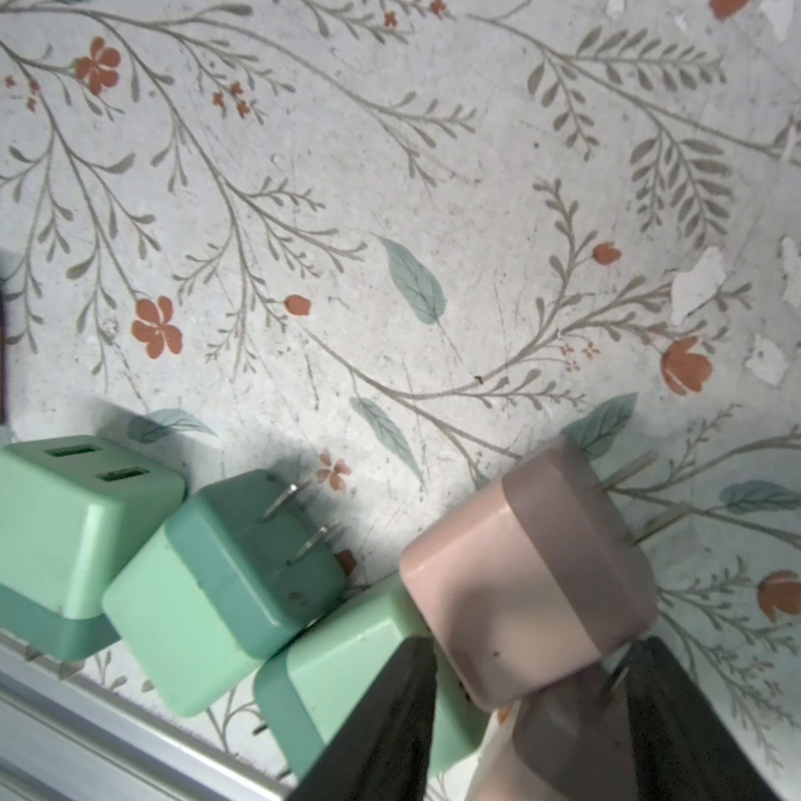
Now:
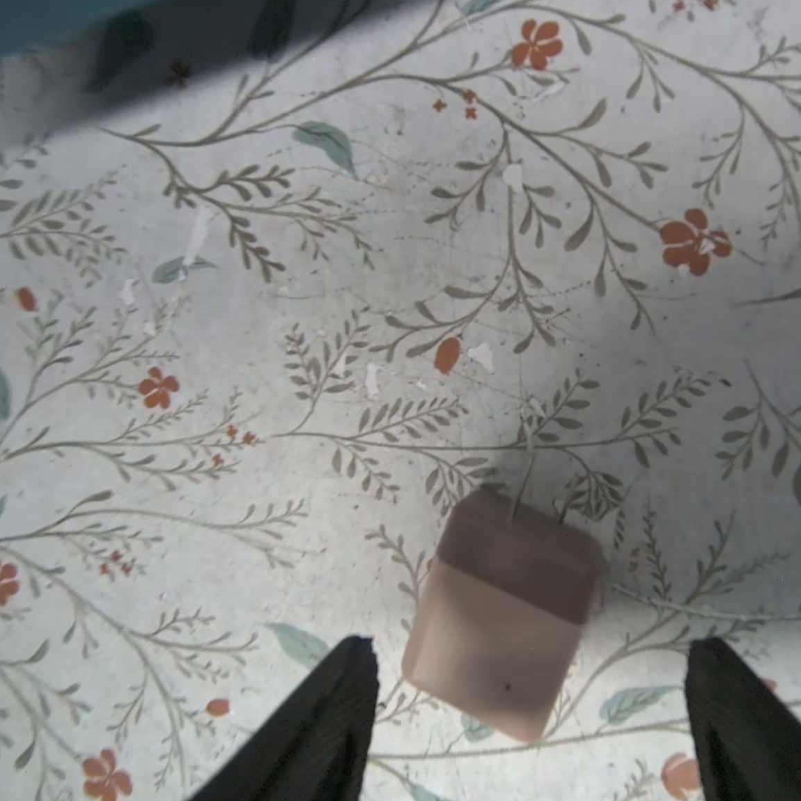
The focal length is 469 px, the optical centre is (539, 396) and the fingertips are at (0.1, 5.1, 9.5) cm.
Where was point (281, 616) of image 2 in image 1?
[401, 235]
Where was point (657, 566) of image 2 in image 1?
out of view
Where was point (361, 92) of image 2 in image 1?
out of view
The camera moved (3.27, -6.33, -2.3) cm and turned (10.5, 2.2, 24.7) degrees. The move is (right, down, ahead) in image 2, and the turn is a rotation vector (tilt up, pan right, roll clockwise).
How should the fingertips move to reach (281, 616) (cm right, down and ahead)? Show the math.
Same point in image 1: (401, 235)
Lens distortion: small, but non-square pixels can throw off triangulation
Depth by eye ~ 15.1 cm
Right of the camera ~ -8.3 cm
Down from the camera ~ 6.6 cm
Offset = (right, down, depth) - fingertips = (-8.3, 6.6, 15.1) - (0.1, 5.1, 9.5) = (-8.4, 1.5, 5.6) cm
Would closing now pinch that exact spot? no
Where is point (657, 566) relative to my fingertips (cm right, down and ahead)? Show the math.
Same point in image 1: out of view, so can't triangulate
Depth by eye ~ 13.5 cm
Right of the camera ~ 3.4 cm
Down from the camera ~ 4.6 cm
Offset = (right, down, depth) - fingertips = (3.4, 4.6, 13.5) - (0.1, 5.1, 9.5) = (3.3, -0.5, 4.0) cm
Would closing now pinch that exact spot? no
